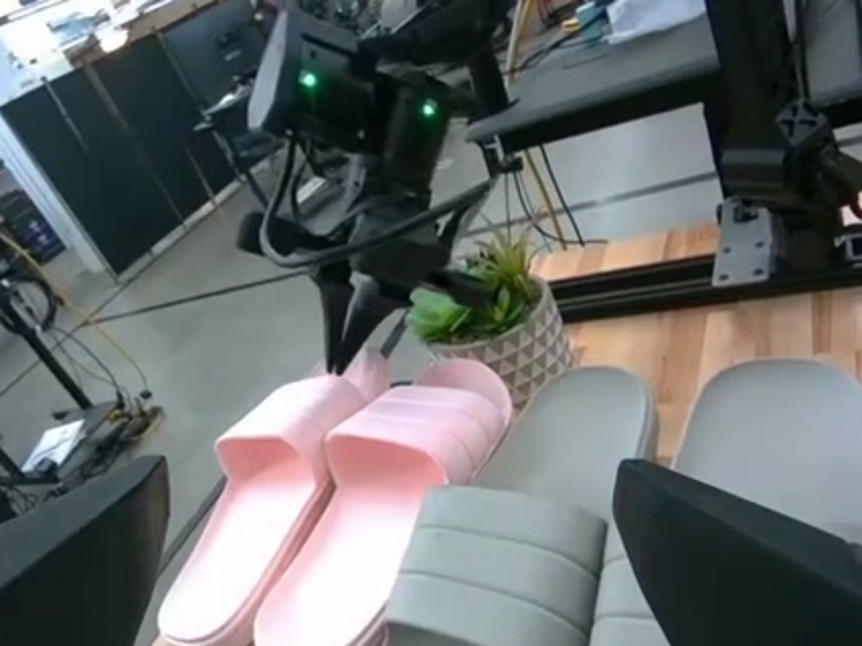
wrist-cam end effector alignment to the grey slide seen at column 488, row 610: right 2.3 in, then down 5.8 in
end effector tip to the pink slide seen at column 417, row 442 distance: 13.4 in
TCP to the grey slide seen at column 488, row 610 along tool axis: 5.7 in
